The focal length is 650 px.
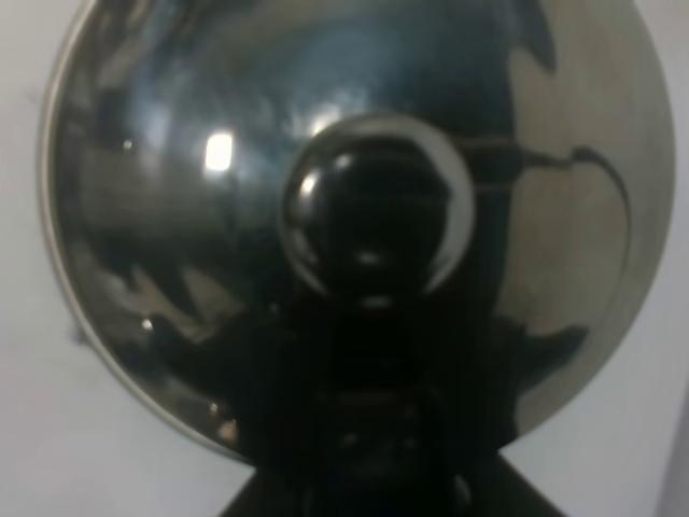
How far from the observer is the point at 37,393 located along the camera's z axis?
23.2cm

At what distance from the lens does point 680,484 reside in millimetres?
436

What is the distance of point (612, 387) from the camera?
371mm

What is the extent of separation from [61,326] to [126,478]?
0.068 m

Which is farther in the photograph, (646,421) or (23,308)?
(646,421)

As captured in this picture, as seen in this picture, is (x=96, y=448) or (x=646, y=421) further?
(x=646, y=421)

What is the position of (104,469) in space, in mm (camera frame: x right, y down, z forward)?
(-91, 79, 250)

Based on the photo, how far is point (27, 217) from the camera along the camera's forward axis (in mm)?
216

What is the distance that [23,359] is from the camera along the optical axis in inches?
8.92

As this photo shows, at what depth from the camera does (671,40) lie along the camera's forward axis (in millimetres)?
324

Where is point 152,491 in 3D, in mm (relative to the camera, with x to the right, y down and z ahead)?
(-76, 91, 261)

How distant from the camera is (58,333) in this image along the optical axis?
9.04 inches

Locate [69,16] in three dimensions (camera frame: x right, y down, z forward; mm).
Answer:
(-87, -78, 207)

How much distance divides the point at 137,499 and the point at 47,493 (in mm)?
33

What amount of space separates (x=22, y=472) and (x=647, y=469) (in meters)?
0.354

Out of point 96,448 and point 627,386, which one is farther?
point 627,386

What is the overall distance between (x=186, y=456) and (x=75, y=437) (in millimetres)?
44

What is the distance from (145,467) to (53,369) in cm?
5.6

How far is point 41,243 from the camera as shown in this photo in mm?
220

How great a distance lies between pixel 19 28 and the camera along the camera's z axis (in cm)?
20.3
